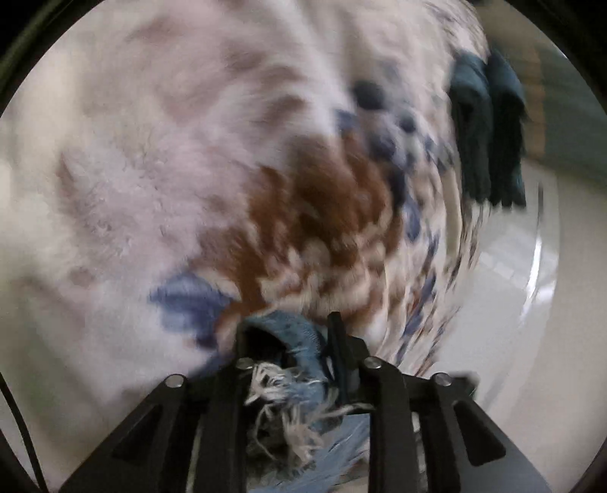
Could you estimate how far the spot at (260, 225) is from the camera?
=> That's 14.0 cm.
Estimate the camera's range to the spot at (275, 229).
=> The depth is 14.6 cm.
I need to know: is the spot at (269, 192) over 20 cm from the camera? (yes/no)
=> No.
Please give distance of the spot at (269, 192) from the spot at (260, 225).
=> Just about 2.1 cm.
